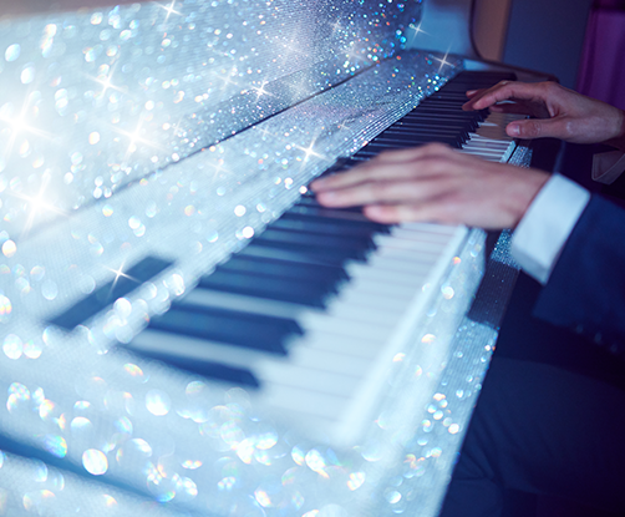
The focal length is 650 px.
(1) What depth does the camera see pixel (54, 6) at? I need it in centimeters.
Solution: The depth is 94.3 cm.
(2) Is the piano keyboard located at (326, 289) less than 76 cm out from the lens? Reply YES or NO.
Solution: NO
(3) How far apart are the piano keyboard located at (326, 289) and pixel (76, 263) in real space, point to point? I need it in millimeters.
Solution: 369 mm
